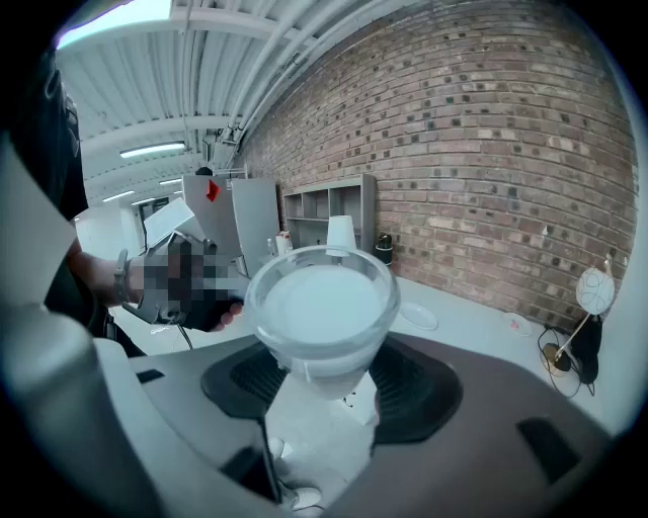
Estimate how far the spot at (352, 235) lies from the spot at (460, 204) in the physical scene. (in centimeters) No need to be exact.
approx 53 centimeters
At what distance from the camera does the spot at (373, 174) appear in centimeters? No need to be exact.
Estimated at 82 centimeters.
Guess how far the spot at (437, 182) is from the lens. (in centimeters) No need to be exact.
Looks like 57 centimeters.
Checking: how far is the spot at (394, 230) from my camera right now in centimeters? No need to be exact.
Roughly 82 centimeters.
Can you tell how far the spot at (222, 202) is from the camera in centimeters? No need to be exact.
I'd estimate 128 centimeters.
